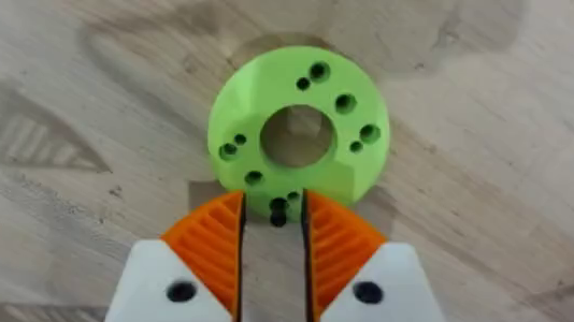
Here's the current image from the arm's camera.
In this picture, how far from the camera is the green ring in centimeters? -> 18.1 cm
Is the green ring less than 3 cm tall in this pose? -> yes
